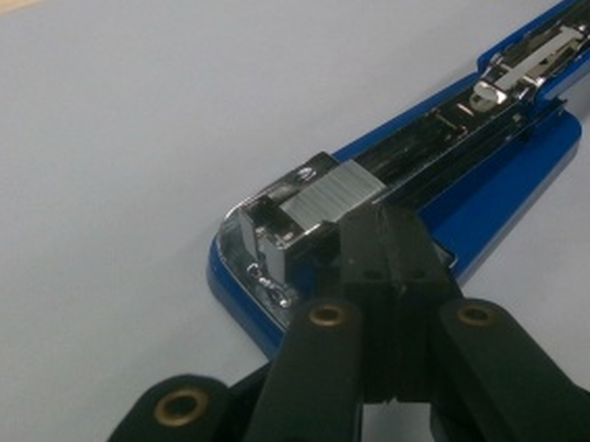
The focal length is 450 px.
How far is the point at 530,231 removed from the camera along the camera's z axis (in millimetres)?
138

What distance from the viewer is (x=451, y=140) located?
4.77 inches

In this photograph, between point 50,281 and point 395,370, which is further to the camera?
point 50,281

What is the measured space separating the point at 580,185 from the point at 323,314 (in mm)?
126

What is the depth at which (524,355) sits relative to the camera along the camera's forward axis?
5.8cm

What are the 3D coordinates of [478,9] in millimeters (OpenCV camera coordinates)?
(92, -106, 217)

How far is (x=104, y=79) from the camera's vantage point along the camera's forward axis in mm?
189

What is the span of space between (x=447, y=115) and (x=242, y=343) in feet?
0.280

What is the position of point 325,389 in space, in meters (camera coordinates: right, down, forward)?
(0.004, 0.021, 0.056)

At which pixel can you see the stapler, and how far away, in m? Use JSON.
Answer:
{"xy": [472, 144], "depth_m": 0.125}

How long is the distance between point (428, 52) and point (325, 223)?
14.3 cm

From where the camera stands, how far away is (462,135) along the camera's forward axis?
12.2 centimetres

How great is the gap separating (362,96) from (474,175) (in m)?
0.064

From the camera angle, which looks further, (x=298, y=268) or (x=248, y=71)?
(x=248, y=71)

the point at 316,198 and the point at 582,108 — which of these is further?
the point at 582,108

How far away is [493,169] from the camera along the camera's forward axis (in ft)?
0.453

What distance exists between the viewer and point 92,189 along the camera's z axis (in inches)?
6.09

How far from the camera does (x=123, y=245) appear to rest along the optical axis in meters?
0.141
